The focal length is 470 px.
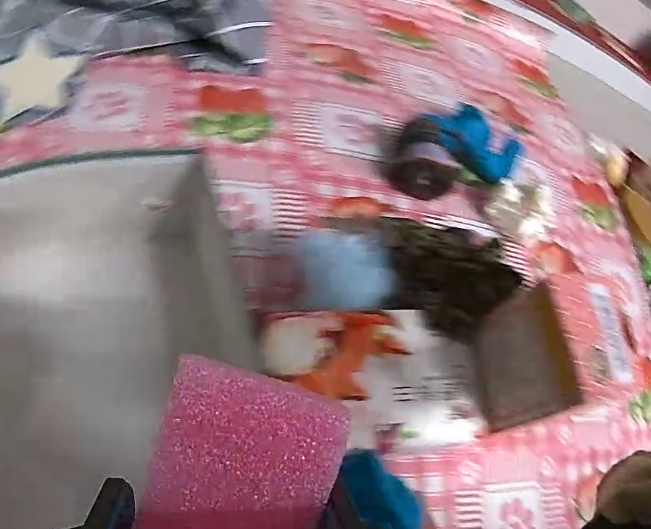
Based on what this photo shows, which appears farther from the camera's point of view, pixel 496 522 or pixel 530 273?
pixel 530 273

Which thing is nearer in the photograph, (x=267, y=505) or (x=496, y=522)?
(x=267, y=505)

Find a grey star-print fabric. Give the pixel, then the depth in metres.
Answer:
(97, 31), 0.392 metres

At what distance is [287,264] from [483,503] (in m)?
0.25

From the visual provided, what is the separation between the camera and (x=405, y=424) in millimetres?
265

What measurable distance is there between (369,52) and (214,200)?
40.9 centimetres

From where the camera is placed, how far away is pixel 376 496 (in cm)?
23.2

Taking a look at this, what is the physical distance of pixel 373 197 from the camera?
43.5 centimetres

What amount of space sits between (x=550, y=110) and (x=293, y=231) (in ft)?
1.73

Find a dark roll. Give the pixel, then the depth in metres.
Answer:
[421, 161], 0.419 metres

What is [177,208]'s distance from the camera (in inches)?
12.79

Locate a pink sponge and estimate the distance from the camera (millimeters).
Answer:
(233,493), 104 millimeters

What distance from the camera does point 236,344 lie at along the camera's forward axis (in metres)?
0.25

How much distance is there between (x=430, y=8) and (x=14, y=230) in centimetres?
69.4

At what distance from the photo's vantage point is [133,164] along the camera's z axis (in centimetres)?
27.2

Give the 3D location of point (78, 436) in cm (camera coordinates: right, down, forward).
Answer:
(-15.8, 10.7, 25.4)

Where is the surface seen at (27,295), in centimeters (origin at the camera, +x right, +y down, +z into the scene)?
(-21.2, 1.4, 28.7)

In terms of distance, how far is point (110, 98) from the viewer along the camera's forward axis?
0.41m

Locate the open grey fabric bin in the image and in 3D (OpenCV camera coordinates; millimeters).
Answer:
[35,341], at (-198, 46, 273)

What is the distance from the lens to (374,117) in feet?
1.63

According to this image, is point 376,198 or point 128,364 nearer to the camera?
point 128,364
